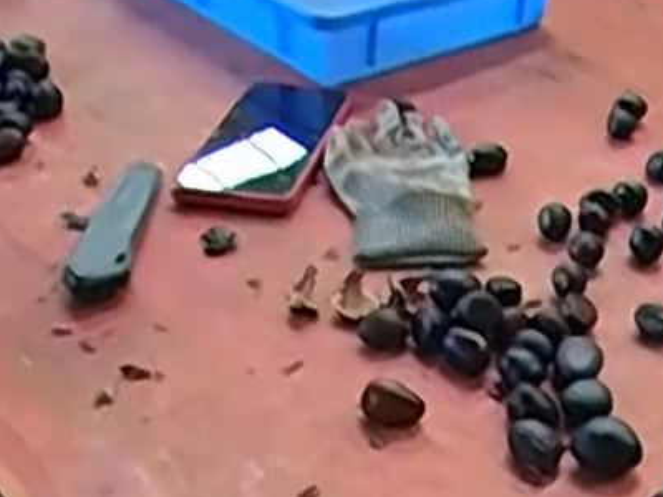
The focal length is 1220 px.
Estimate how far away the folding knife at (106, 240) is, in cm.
71.7
